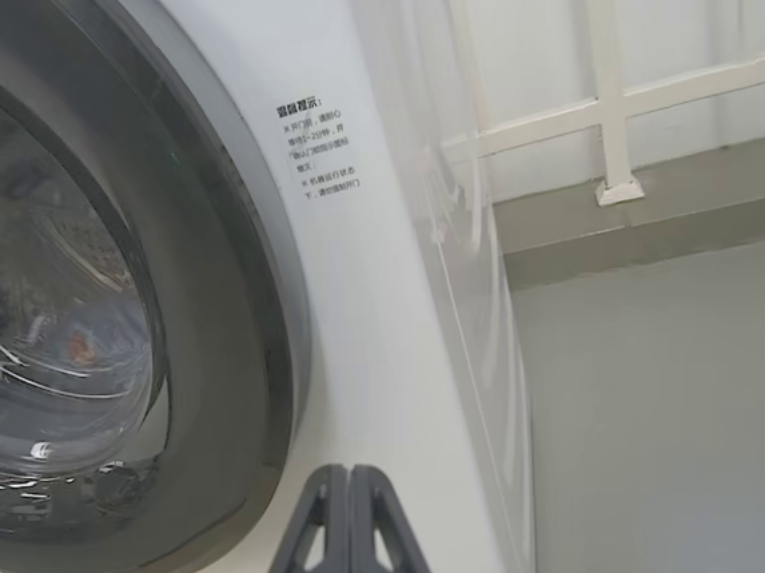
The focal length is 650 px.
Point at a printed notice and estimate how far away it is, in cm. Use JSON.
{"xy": [313, 128], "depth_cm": 29.9}
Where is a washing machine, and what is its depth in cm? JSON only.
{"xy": [142, 239], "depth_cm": 31.2}
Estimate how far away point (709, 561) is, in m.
0.57
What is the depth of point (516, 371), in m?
0.68
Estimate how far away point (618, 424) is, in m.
0.75
